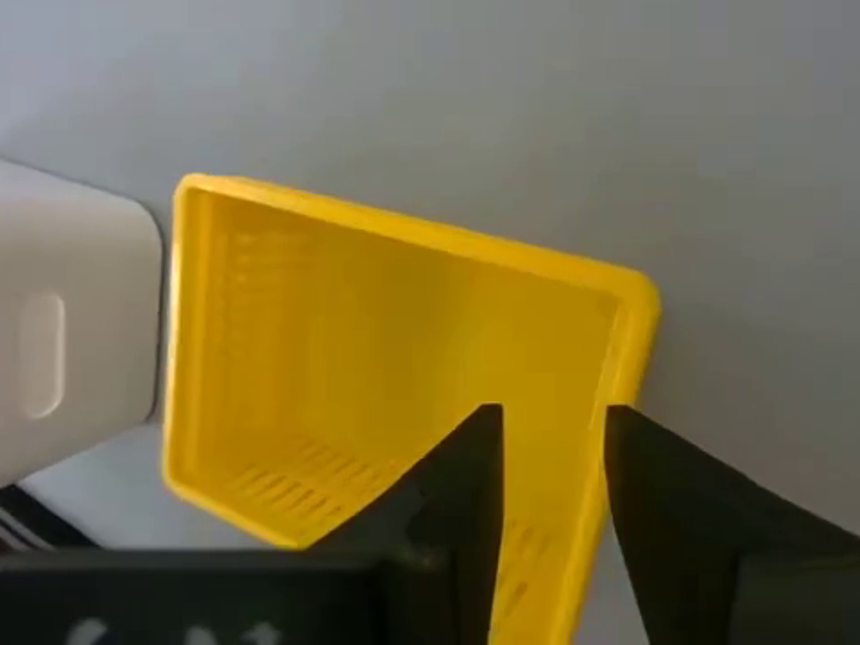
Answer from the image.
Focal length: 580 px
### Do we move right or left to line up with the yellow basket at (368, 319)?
left

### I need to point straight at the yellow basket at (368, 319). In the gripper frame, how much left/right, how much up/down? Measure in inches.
left 2.8 inches and down 1.1 inches

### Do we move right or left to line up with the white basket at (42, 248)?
left

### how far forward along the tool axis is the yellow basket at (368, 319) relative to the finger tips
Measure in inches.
5.7 inches

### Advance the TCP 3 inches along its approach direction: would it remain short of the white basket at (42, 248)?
yes

